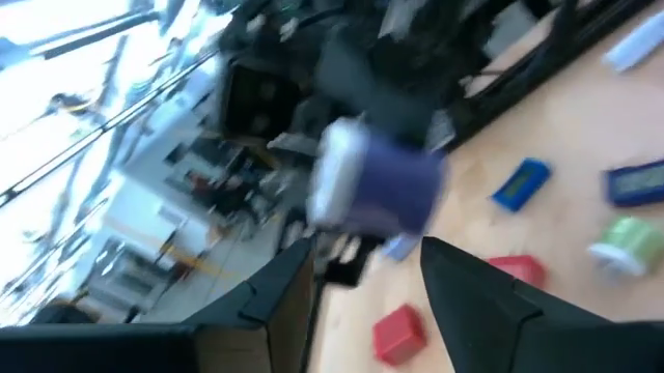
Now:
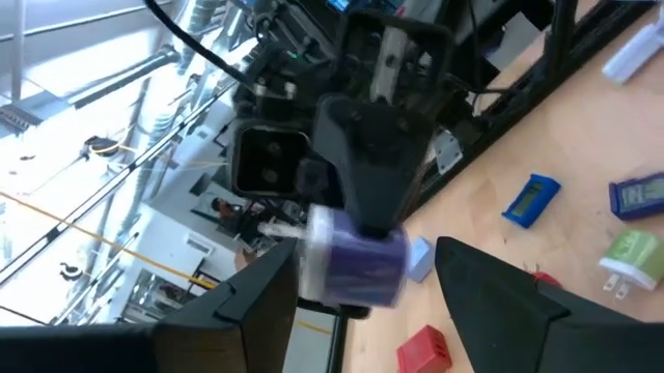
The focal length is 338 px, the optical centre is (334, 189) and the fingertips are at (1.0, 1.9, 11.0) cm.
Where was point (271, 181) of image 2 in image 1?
[261, 128]
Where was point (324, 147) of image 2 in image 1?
[332, 78]
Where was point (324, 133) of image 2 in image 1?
[333, 61]
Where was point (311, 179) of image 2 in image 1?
[309, 123]
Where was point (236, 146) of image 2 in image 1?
[225, 88]
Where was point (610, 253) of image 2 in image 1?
[601, 238]
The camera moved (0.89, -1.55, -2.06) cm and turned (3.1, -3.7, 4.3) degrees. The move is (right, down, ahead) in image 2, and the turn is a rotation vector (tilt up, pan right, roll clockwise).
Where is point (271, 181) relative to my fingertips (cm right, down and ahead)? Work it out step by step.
Same point in image 1: (261, 128)
Lens distortion: small
Corrected for the turn = (261, 128) rotated by (-3.1, 3.7, -4.3) degrees = (280, 152)
Parallax in y = 152 − 181 = -29 px
Pixels from centre = 152 − 189 = -37 px
Depth = (focal length × move down − pixels from centre × move ahead) ÷ parallax = (338 × (-1.55) − (-37) × (-2.06)) ÷ (-29) = (-523.9 − 76.22) ÷ (-29) = -600.12 ÷ (-29) = 20.7 cm
Right of the camera = (x − centre x) × depth ÷ focal length = (271 − 334) × 20.7 ÷ 338 = -3.9 cm
Down from the camera = (y − centre y) × depth ÷ focal length = (181 − 189) × 20.7 ÷ 338 = -0.5 cm
From the fingertips = (right, down, depth) − fingertips = (-3.9, -0.5, 20.7) − (1.0, 1.9, 11.0) = (-4.9, -2.4, 9.7) cm
Between the fingers? no
